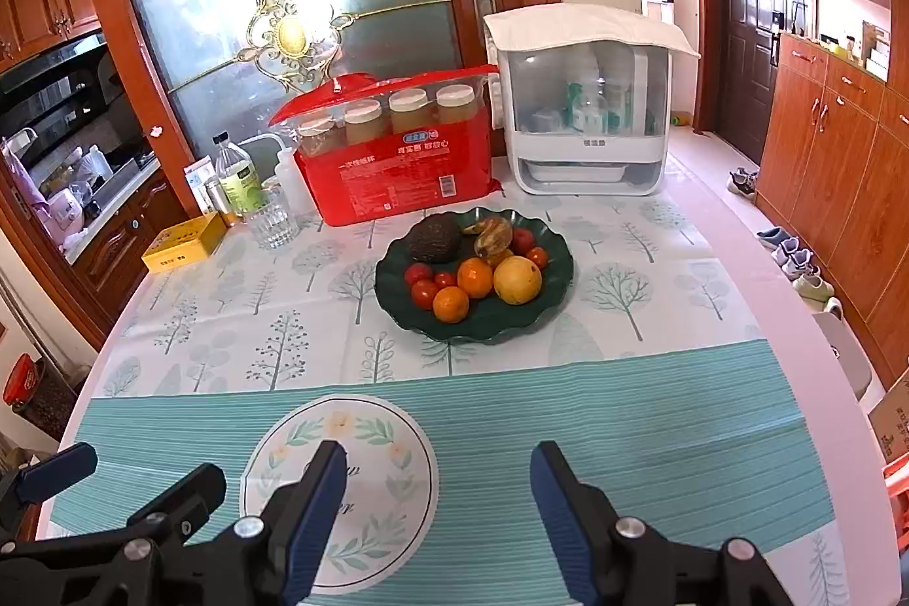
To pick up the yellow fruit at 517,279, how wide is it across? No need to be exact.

5 centimetres.

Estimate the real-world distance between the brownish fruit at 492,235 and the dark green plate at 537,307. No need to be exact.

9 centimetres.

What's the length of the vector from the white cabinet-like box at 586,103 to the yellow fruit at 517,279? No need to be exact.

31 centimetres.

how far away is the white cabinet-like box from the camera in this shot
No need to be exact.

48 centimetres.

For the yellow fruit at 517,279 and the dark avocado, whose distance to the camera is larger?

The dark avocado.

